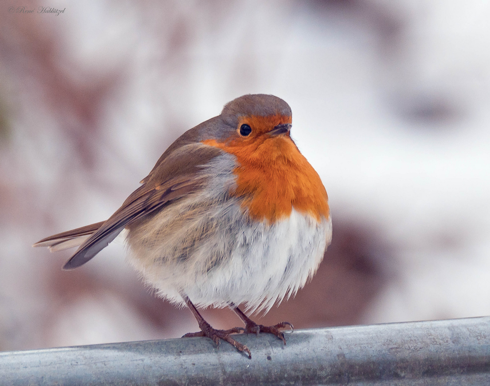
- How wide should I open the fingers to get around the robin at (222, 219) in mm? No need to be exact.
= 80
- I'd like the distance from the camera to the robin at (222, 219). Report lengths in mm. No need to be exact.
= 249
